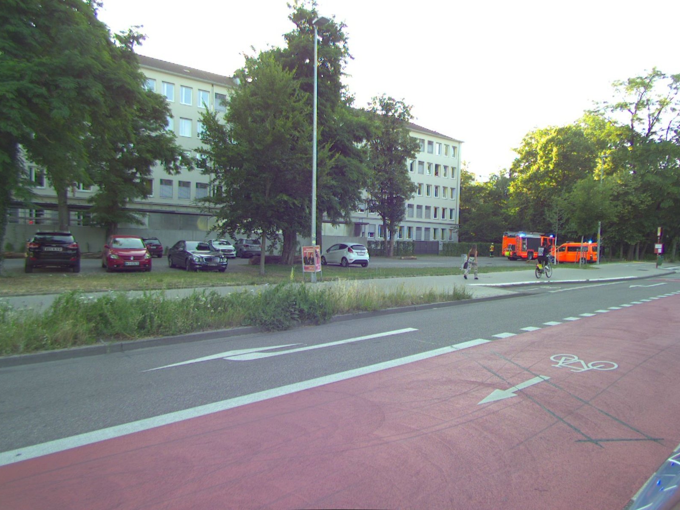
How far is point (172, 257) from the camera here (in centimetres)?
2169

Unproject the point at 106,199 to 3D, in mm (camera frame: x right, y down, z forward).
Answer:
(-16180, -3682, 29308)

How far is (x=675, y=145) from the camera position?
1689 inches

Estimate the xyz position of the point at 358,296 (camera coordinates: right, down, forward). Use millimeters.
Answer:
(433, 937, 9814)

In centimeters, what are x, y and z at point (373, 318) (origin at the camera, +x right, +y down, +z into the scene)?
(72, 132, 911)

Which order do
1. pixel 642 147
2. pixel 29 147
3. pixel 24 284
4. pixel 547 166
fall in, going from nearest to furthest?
pixel 24 284, pixel 29 147, pixel 642 147, pixel 547 166

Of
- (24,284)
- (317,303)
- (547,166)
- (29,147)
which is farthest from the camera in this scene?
(547,166)

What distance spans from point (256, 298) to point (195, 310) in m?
1.25

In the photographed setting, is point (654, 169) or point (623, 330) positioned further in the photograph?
point (654, 169)

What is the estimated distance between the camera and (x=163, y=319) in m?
7.05

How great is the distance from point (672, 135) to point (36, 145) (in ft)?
195

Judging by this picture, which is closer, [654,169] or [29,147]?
[29,147]

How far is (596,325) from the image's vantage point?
8.42 metres

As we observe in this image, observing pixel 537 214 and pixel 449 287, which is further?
pixel 537 214

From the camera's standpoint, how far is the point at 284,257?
25.4 m

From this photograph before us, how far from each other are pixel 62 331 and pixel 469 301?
9.83 m

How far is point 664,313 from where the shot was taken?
992cm

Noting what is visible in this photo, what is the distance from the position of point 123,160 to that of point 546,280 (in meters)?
27.9

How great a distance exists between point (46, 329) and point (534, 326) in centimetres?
841

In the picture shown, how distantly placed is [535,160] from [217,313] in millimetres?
73511

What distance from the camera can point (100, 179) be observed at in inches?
1075

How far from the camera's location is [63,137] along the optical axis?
12.9 m

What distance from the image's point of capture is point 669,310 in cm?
1039
